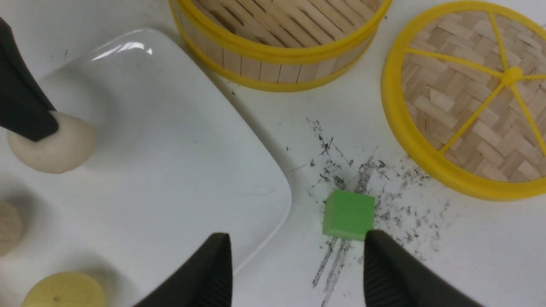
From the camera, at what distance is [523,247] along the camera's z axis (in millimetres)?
368

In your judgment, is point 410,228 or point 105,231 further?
point 410,228

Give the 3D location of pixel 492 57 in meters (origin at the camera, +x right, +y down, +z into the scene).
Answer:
(0.212, -0.104, 0.391)

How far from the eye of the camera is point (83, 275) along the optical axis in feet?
0.97

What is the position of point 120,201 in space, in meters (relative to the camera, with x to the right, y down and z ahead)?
(-0.140, 0.036, 0.340)

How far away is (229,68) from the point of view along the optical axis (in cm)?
37.4

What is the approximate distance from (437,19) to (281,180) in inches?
9.80

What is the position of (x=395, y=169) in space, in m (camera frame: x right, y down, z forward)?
(0.112, 0.009, 0.380)

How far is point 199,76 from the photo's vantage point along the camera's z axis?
0.38 meters

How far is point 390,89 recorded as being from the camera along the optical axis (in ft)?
1.28

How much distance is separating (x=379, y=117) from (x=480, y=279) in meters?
0.18

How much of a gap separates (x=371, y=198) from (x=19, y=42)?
37.1 cm

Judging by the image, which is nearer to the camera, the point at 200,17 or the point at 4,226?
the point at 4,226

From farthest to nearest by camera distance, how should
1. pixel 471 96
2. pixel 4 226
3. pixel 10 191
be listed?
pixel 471 96 → pixel 10 191 → pixel 4 226

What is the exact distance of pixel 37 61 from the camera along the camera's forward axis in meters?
0.38

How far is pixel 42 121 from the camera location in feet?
0.90

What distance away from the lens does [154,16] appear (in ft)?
1.34

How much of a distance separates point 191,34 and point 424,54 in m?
0.23

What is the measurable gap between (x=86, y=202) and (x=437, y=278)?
1.053ft

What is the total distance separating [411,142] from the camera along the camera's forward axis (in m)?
0.37

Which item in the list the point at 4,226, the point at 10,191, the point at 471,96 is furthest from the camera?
the point at 471,96

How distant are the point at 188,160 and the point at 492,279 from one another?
299mm

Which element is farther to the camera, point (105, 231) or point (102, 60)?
point (102, 60)
